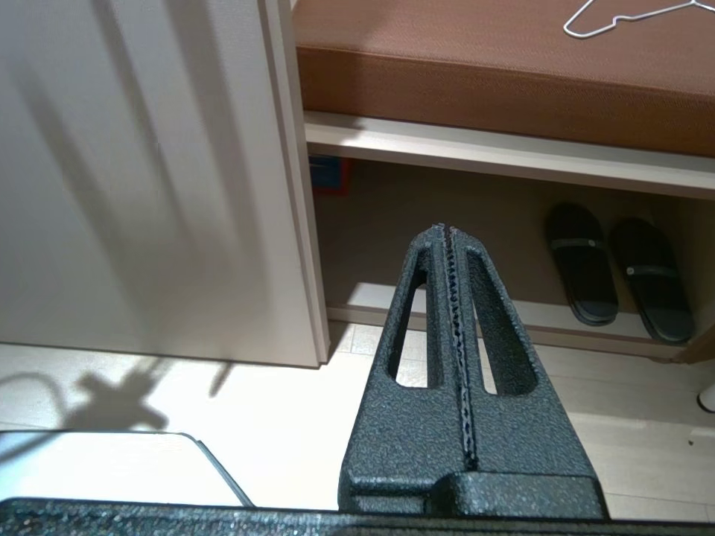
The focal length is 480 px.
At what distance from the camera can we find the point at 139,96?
449mm

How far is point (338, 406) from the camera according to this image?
2.709ft

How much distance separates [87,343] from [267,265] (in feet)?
1.437

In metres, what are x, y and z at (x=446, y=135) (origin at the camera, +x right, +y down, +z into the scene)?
(0.108, -0.164, 0.583)

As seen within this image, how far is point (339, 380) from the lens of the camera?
2.790ft

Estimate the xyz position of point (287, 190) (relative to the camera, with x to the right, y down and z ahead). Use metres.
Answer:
(-0.076, -0.083, 0.521)

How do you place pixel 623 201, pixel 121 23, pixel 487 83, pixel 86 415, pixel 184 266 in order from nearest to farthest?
1. pixel 121 23
2. pixel 487 83
3. pixel 184 266
4. pixel 86 415
5. pixel 623 201

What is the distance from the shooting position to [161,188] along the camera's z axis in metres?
0.543

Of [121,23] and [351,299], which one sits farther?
[351,299]

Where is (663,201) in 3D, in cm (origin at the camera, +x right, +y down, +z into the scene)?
(62.2, -13.7, 92.6)

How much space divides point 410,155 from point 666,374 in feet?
2.231

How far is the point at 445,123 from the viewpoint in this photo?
58.8 cm

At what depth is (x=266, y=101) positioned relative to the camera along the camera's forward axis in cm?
43.4

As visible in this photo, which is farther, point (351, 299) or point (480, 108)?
point (351, 299)

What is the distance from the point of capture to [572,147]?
1.881 ft

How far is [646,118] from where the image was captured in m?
0.537

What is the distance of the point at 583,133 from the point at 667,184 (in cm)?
11.7

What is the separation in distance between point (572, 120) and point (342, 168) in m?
0.519

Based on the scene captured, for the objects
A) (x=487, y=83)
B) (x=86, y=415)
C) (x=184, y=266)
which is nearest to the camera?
(x=487, y=83)

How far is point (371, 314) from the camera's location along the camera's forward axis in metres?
0.888

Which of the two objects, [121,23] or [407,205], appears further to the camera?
[407,205]

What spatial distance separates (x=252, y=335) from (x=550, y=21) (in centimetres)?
62.2

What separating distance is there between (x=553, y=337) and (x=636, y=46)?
515mm
